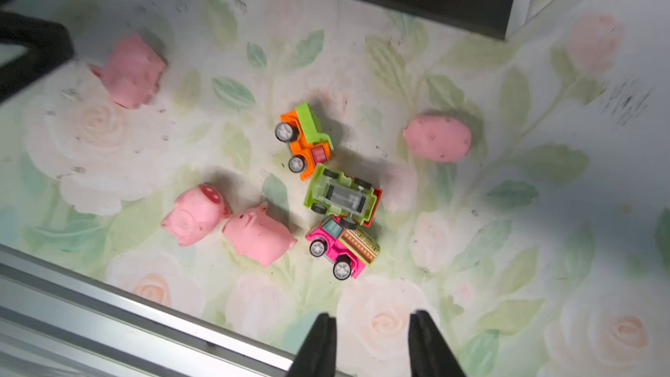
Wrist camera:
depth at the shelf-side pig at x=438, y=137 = 0.211 meters
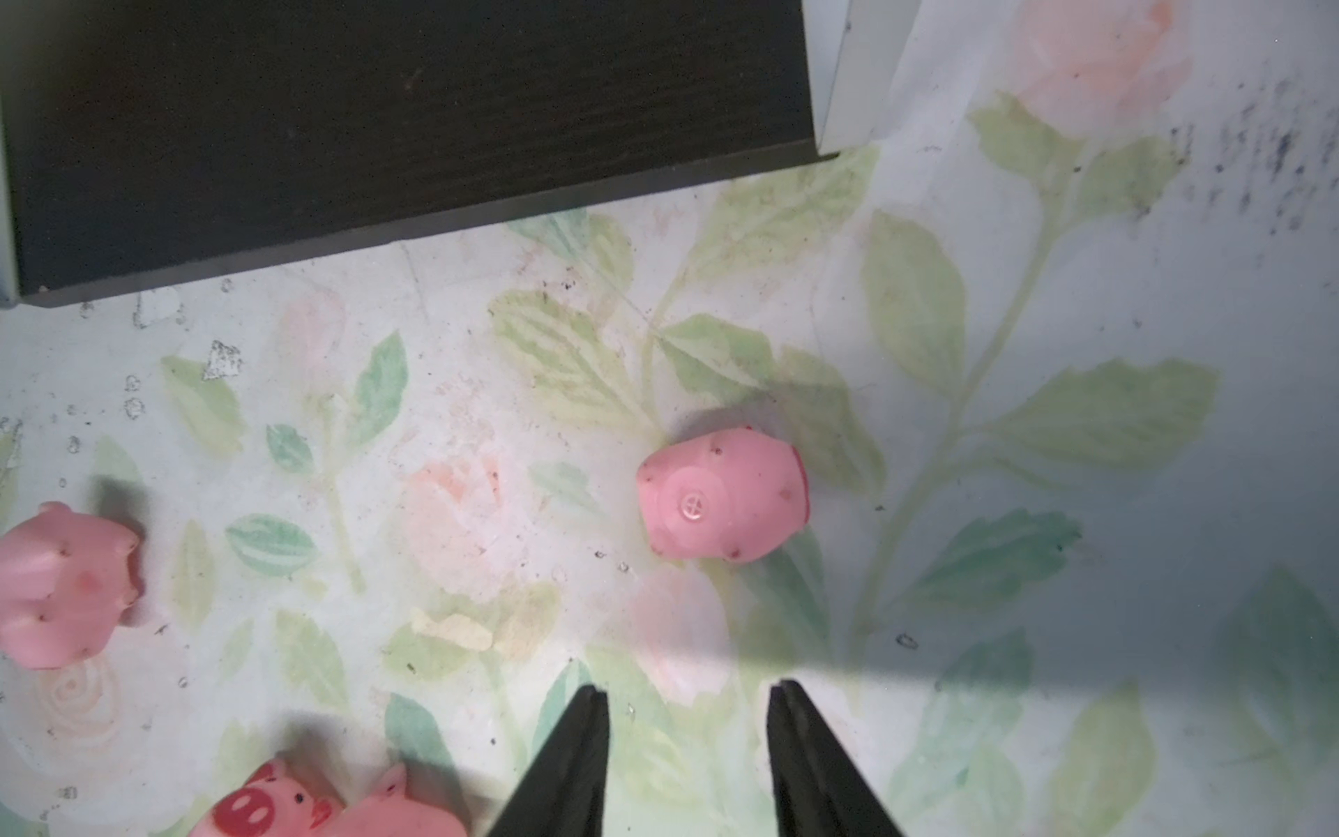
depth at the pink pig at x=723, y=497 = 0.113 meters
